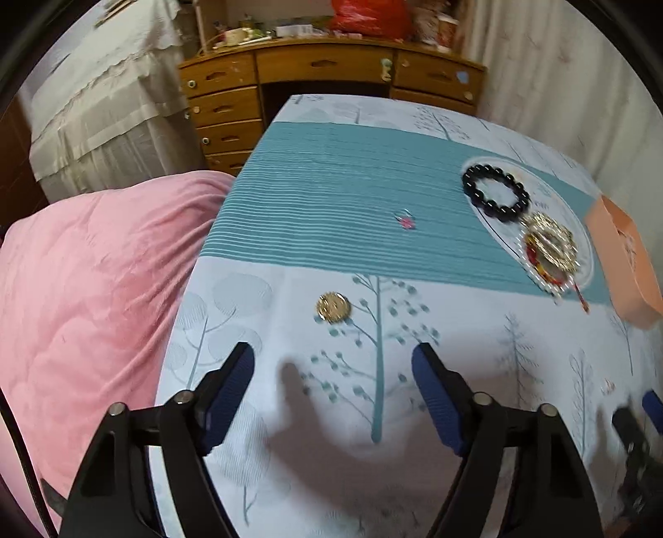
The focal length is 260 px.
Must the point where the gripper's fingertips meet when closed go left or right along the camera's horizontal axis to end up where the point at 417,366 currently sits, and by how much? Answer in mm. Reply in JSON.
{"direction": "right", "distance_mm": 39}

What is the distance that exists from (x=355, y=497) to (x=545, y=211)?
0.339m

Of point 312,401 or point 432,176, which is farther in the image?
point 432,176

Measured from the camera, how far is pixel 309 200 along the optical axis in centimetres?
21.2

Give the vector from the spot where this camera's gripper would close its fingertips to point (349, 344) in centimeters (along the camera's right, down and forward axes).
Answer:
(1.2, 0.3, 1.9)

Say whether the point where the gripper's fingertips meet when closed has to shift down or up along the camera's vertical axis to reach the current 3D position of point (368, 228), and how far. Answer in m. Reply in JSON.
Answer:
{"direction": "up", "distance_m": 0.076}

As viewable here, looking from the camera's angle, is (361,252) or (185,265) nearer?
(361,252)

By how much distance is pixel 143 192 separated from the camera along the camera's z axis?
0.430 metres

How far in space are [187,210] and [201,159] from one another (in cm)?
91.8

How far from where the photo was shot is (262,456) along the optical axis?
115 millimetres

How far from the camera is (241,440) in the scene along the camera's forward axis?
11.9 cm

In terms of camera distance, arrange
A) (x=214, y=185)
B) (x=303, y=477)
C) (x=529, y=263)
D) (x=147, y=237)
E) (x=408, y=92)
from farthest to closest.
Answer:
(x=408, y=92)
(x=214, y=185)
(x=147, y=237)
(x=529, y=263)
(x=303, y=477)

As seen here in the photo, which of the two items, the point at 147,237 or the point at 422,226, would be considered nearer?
the point at 422,226

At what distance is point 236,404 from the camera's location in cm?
8.7

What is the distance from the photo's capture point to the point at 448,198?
0.216 meters

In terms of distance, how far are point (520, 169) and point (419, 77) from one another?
0.696 meters

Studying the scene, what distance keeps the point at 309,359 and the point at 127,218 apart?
0.507m

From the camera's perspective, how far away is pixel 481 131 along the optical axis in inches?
12.25

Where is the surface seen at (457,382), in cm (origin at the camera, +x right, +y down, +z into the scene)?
(4.5, 3.6, 7.8)

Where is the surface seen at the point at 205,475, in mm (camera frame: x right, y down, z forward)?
(-30, 48, 43)

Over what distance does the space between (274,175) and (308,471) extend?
0.805ft

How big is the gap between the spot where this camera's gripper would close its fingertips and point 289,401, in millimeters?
41

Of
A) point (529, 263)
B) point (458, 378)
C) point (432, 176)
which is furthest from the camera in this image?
point (432, 176)

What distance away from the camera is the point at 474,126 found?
32.1 cm

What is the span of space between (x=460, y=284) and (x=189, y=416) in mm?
180

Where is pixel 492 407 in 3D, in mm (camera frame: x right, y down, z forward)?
(52, 41, 63)

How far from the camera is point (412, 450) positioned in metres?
0.116
